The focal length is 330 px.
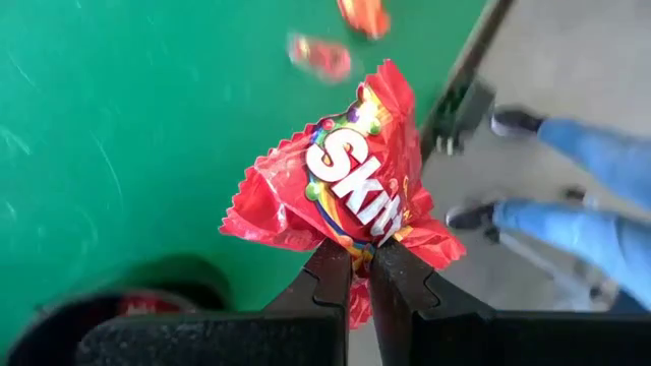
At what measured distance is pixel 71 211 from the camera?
30.1 cm

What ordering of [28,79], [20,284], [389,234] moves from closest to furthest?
[389,234]
[28,79]
[20,284]

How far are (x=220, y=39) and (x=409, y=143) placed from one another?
0.27 meters

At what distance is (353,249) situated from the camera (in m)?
0.09

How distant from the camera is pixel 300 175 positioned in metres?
0.09

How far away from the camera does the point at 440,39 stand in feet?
1.09

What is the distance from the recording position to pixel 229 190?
32.1cm

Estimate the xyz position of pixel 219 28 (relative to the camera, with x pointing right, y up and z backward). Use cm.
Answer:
(-10.0, 14.3, -29.8)

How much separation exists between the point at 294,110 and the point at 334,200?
9.65 inches

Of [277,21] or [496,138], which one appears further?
[496,138]

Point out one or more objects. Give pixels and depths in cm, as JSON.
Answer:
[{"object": "black basket", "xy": [61, 327], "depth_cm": 22.7}]

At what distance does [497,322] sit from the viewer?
0.04 meters

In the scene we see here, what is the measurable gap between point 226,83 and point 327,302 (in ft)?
0.95

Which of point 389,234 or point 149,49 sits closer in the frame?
point 389,234

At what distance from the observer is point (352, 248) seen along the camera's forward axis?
0.293 feet

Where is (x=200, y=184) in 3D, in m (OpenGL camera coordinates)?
(-0.123, 0.002, -0.316)

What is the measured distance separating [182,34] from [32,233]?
228mm

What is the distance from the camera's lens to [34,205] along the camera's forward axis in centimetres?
29.6
